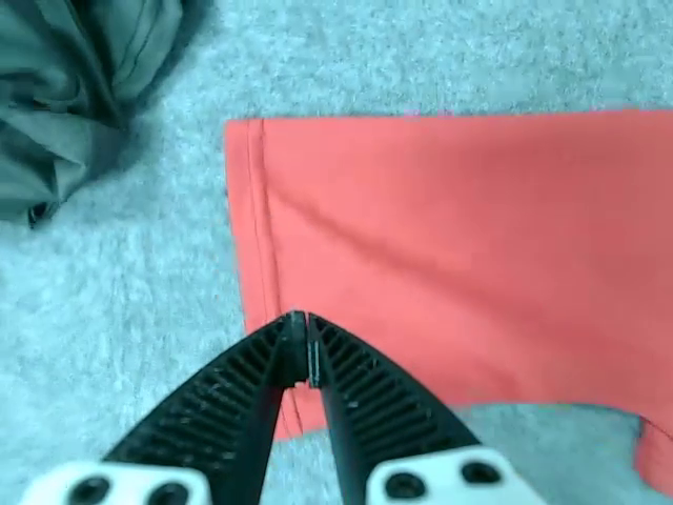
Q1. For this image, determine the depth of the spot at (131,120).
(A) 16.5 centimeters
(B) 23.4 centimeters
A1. (B) 23.4 centimeters

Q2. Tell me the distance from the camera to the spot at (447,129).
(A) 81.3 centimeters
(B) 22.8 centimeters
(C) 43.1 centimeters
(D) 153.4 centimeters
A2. (B) 22.8 centimeters

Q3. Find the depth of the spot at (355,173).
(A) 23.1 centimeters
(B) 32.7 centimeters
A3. (A) 23.1 centimeters

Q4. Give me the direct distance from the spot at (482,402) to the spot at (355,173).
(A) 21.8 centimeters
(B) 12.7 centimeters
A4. (B) 12.7 centimeters

